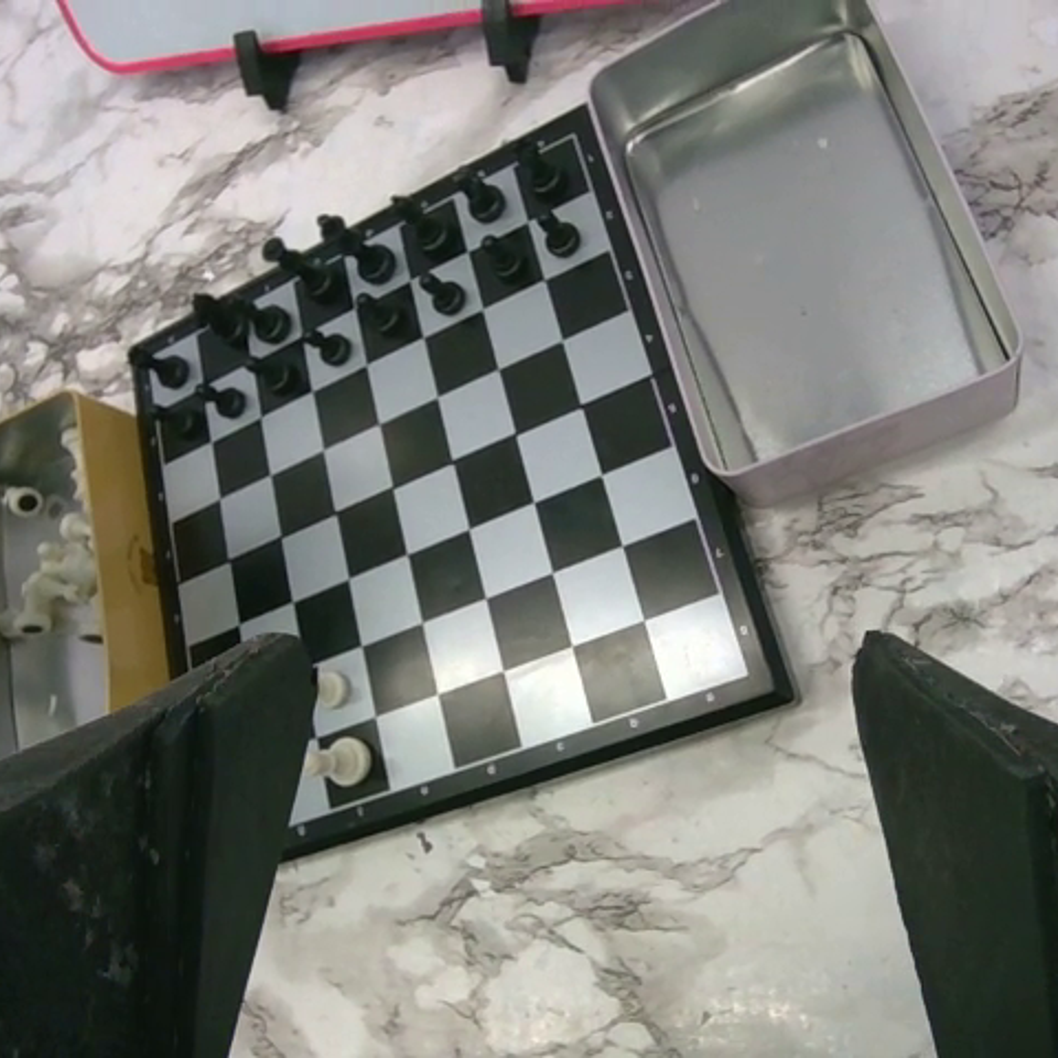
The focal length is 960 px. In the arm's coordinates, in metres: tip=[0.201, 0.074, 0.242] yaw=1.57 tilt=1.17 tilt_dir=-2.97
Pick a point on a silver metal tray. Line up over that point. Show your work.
Silver metal tray: pixel (836, 320)
Going straight down, the gripper lands at: (826, 734)
Error right in the picture ~ 0.016 m
Error up in the picture ~ 0.161 m
Picture right, in the arm's axes = (cos(yaw), sin(yaw)) = (cos(1.57), sin(1.57)) = (0.001, 1.000)
Picture up, in the arm's axes = (-sin(yaw), cos(yaw)) = (-1.000, 0.001)
Move = error right * picture right + error up * picture up = 0.016 * (0.001, 1.000) + 0.161 * (-1.000, 0.001) = (-0.161, 0.016) m
New position = tip + move = (0.201, 0.074) + (-0.161, 0.016) = (0.040, 0.090) m
Length of the move = sqrt((-0.161)**2 + 0.016**2) = 0.162 m
Lined up to begin with (within 0.02 m)? 0.162 >= 0.02, so no
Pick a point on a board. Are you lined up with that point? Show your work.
Board: pixel (452, 512)
Going straight down, the gripper lands at: (826, 734)
Error right in the picture ~ -0.149 m
Error up in the picture ~ 0.096 m
Picture right, in the arm's axes = (cos(yaw), sin(yaw)) = (cos(1.57), sin(1.57)) = (0.001, 1.000)
Picture up, in the arm's axes = (-sin(yaw), cos(yaw)) = (-1.000, 0.001)
Move = error right * picture right + error up * picture up = -0.149 * (0.001, 1.000) + 0.096 * (-1.000, 0.001) = (-0.096, -0.149) m
New position = tip + move = (0.201, 0.074) + (-0.096, -0.149) = (0.105, -0.075) m
Length of the move = sqrt((-0.096)**2 + (-0.149)**2) = 0.177 m
Lined up (within 0.02 m)? 0.177 >= 0.02, so no
